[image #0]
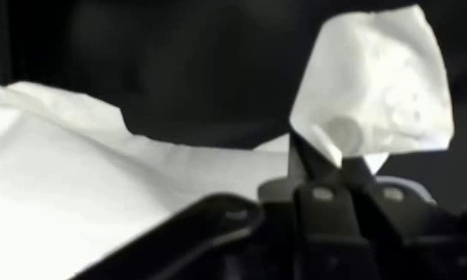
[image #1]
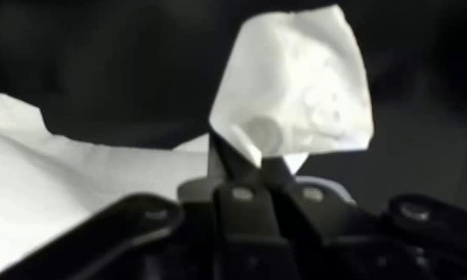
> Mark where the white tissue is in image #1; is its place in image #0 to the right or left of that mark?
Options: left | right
right
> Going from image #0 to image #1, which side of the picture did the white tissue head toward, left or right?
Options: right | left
left
